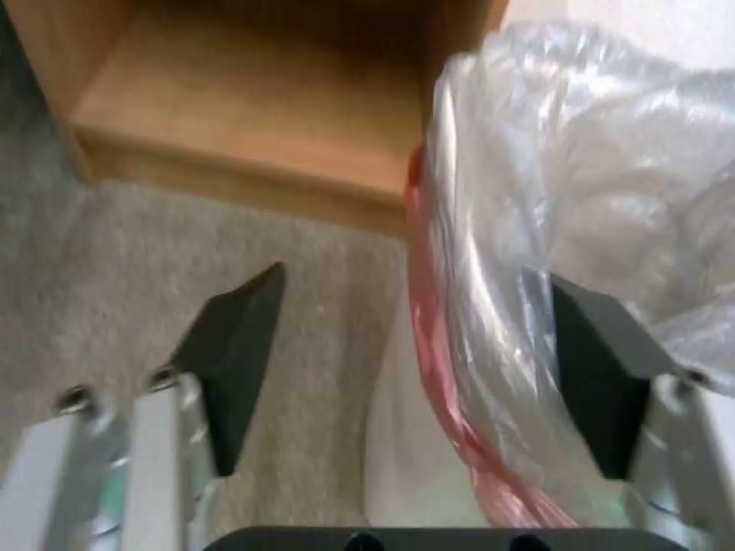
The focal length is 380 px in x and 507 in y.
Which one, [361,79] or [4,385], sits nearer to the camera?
[4,385]

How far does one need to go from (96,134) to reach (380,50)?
0.347m

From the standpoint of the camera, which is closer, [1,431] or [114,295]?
[1,431]

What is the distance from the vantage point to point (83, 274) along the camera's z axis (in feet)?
1.216

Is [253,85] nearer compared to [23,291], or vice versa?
[23,291]

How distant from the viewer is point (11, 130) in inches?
16.48

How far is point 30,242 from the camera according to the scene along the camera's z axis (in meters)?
0.373

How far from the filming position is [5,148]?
0.408 m

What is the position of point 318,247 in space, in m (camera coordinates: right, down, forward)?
(-0.060, -0.027, 0.435)

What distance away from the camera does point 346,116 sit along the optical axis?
444 millimetres

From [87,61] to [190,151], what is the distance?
124mm

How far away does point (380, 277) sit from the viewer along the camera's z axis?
43.4 cm

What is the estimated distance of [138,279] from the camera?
380 mm

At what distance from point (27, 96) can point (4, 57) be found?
0.196ft

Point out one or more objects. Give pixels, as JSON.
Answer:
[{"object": "bag", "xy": [551, 177]}]

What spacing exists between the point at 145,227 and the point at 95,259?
5.2 cm

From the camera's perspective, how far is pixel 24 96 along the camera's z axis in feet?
1.442

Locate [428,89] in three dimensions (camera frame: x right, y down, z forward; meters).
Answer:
(0.071, -0.173, 0.456)
